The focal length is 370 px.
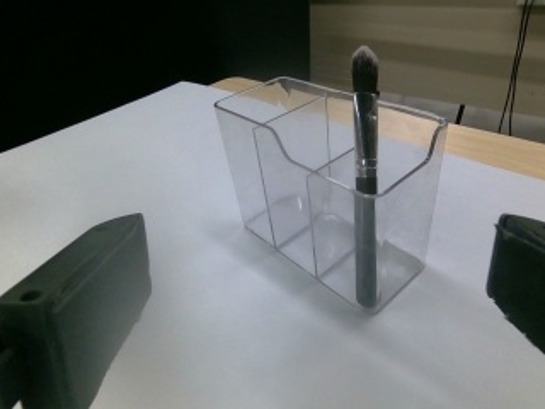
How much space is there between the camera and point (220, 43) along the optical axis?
102.2 centimetres

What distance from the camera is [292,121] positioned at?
224 mm

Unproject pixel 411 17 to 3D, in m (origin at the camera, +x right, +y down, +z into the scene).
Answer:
(0.500, -0.671, 1.304)

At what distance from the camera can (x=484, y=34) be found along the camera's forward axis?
3.859 feet

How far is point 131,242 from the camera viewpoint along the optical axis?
3.01 inches

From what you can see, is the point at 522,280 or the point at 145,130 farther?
the point at 145,130

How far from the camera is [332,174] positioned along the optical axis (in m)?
0.201

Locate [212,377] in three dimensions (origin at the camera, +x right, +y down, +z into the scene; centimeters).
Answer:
(-3.2, 9.1, 19.5)

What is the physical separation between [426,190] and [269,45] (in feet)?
3.616

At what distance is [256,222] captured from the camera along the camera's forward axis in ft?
0.878

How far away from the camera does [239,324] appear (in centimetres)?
21.9

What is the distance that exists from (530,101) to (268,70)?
0.878 meters

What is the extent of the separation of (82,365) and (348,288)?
0.168 m

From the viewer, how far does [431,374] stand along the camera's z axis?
178 mm

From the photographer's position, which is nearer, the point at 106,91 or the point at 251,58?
the point at 106,91

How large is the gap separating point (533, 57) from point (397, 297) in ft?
4.208

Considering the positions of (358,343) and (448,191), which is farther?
(448,191)

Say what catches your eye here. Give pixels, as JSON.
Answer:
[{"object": "clear plastic three-compartment organiser", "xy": [281, 161]}]
